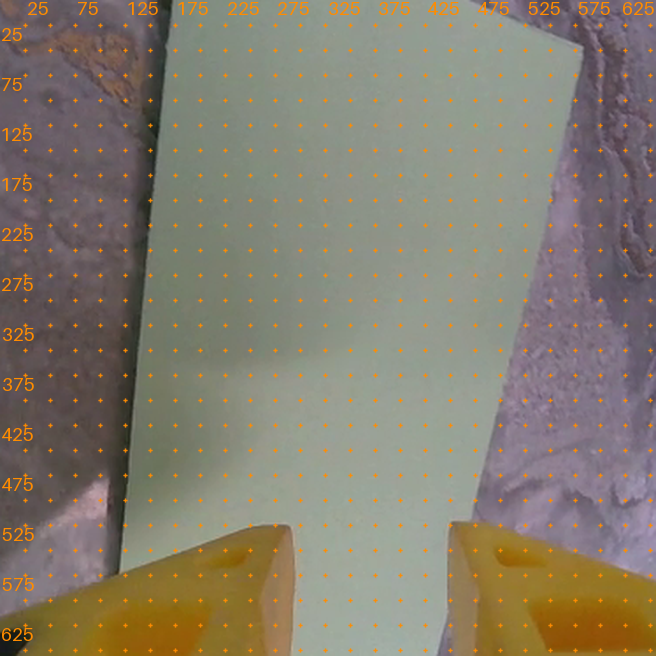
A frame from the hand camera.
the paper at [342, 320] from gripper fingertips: 1.6 in
